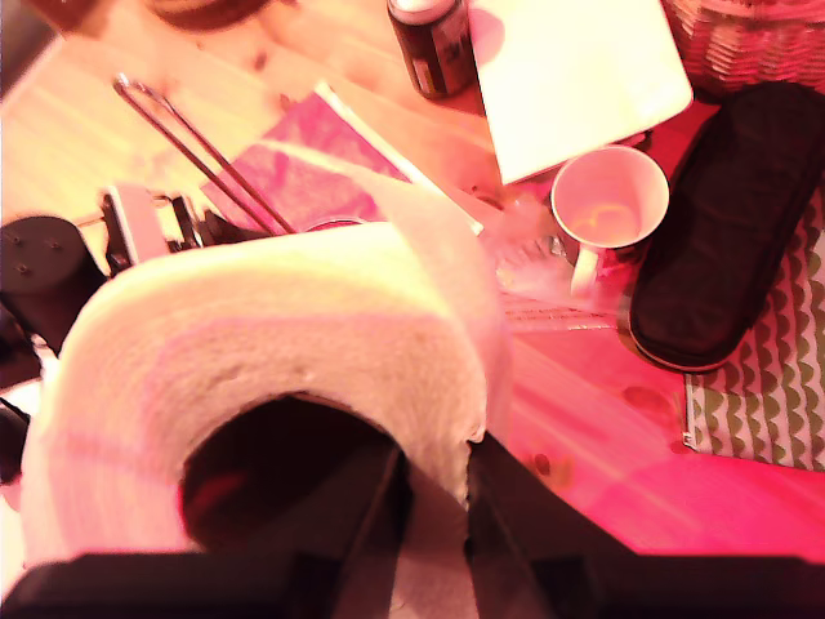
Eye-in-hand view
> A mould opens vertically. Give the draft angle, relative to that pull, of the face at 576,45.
70 deg
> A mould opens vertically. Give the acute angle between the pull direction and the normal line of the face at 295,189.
0 deg
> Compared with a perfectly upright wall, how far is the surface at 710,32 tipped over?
1 deg
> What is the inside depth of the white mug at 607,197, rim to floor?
7.2 centimetres
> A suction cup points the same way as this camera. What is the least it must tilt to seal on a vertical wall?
68 deg
